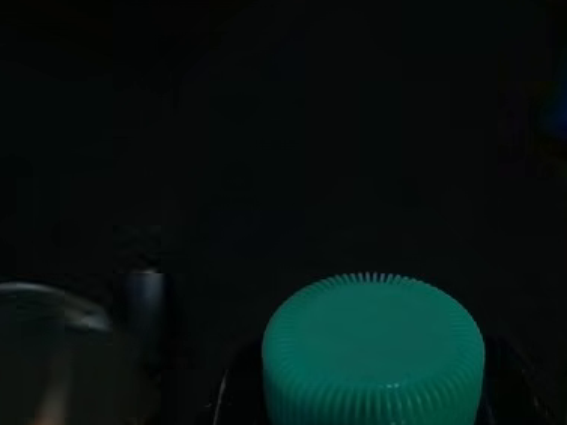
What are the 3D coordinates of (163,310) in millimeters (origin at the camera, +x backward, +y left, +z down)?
(-566, 112, 91)

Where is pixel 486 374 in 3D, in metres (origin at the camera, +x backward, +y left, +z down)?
(-0.076, -0.026, 0.021)

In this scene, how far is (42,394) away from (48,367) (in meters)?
0.012

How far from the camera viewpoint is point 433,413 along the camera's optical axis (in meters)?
0.064

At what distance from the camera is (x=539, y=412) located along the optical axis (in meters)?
0.076

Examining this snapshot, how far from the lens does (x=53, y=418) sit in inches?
10.28

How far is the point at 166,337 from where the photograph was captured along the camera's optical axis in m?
0.563

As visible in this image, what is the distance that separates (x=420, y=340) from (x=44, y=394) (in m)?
0.224

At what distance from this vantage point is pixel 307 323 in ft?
0.243

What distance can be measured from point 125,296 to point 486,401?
0.526 meters

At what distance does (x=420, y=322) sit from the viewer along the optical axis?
0.073 m

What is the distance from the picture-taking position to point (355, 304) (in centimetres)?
7.7

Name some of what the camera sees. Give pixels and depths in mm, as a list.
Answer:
- green cap [373, 376]: 65 mm

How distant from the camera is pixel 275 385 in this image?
0.068 meters
